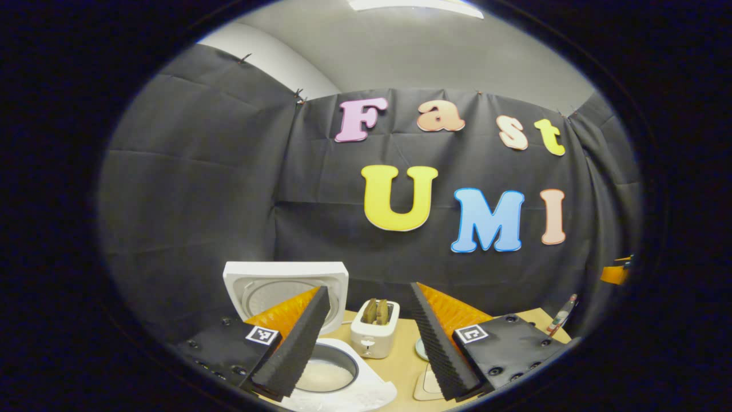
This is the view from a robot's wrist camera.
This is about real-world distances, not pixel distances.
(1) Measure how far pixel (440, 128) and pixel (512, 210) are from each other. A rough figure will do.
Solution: About 24 inches.
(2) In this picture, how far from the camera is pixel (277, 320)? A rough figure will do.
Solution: About 3 inches.
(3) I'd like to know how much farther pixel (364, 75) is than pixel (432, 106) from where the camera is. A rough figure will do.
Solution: About 45 inches.
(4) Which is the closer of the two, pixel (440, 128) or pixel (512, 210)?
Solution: Pixel (512, 210).
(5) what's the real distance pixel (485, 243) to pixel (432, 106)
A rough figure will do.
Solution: About 35 inches.
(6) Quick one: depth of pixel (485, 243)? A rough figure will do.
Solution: About 29 inches.
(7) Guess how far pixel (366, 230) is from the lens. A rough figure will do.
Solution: About 35 inches.
